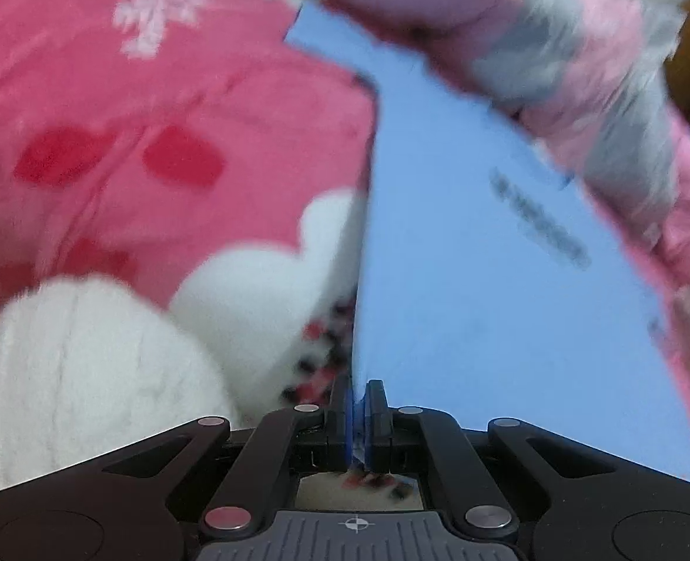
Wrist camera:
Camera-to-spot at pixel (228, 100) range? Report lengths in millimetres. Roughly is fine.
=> 255 mm
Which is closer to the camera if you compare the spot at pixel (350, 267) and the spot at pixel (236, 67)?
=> the spot at pixel (350, 267)
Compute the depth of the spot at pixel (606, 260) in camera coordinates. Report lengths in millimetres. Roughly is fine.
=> 553 mm
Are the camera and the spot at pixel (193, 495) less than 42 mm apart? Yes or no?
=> no
